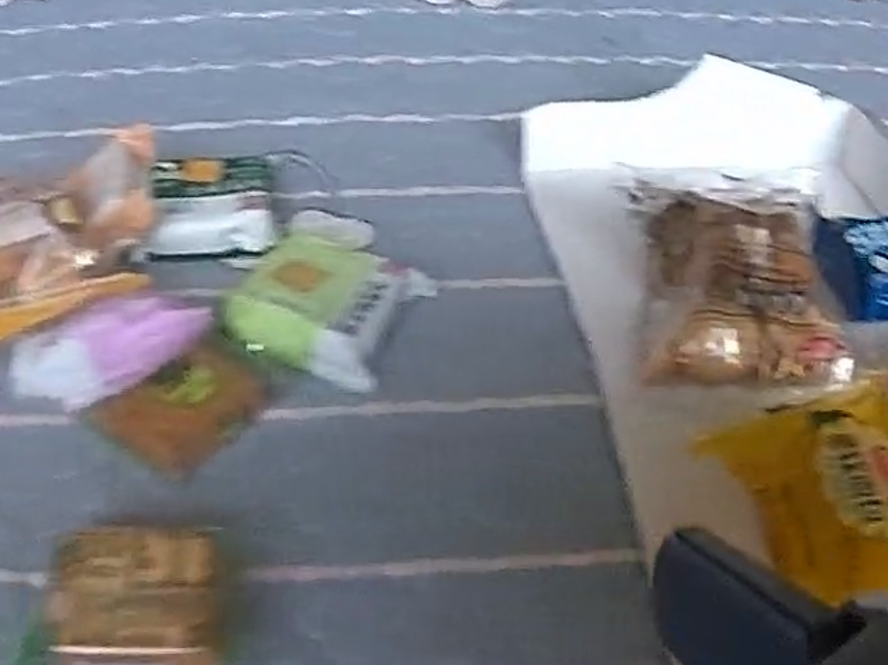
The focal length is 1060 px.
If the single small biscuit pack at [138, 607] is the target, which direction of camera turn would worsen the aim, left or right?
=> Right
If you flipped this picture across its vertical axis, on which side of the pink pack at [114, 347] would the green pack at [312, 297] be: left or right?
=> Left
If I poke the pink pack at [114, 347] on its right side, will it slide toward the centre of the photo?
=> No
In a horizontally flipped, selfie-style version of this photo, is the single small biscuit pack at [138, 607] on the left or right?
=> Right
Suppose a robot must pull the brown pack at [185, 410], not push it, so it lines up with the image centre. Which side of the brown pack at [185, 410] should the gripper hold, right or left?
=> Right
